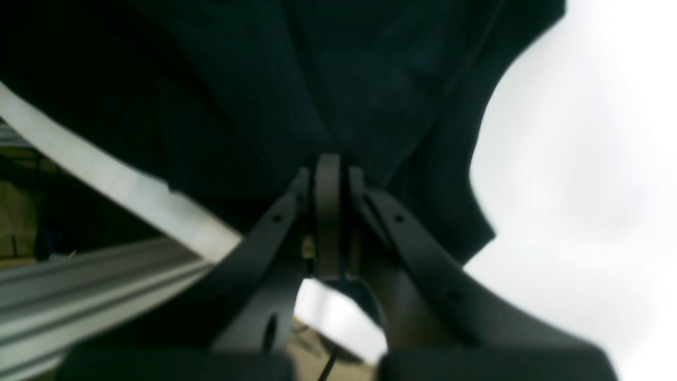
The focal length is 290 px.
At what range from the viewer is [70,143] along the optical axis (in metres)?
0.277

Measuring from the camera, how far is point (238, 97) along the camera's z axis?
0.198m

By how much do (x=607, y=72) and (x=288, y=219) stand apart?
0.189 m

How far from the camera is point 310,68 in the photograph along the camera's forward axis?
7.40 inches

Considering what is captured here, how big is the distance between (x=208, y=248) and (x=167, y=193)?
2.44 inches

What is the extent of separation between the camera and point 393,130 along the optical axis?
17.8cm

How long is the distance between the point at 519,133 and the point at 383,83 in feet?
0.284

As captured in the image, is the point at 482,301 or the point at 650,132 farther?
the point at 650,132

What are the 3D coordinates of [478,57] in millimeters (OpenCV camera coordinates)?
(77, -74, 159)

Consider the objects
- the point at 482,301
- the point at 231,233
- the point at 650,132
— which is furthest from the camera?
the point at 231,233

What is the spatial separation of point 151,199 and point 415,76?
0.788 ft

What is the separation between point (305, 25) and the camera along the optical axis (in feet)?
0.609

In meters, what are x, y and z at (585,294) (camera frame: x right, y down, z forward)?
(0.160, 0.067, 0.186)

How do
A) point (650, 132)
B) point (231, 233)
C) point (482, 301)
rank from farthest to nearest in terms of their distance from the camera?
point (231, 233) > point (650, 132) > point (482, 301)

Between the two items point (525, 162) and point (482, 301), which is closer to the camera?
point (482, 301)

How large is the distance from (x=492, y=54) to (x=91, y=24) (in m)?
0.307

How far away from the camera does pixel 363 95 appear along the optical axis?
0.599 ft

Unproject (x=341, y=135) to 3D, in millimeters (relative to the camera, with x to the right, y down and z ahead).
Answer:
(2, -36, 188)

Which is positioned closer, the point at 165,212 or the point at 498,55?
the point at 498,55

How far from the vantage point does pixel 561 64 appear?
160 mm

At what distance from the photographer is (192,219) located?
0.798 ft

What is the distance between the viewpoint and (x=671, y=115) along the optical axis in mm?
147

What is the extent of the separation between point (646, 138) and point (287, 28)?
8.47 inches
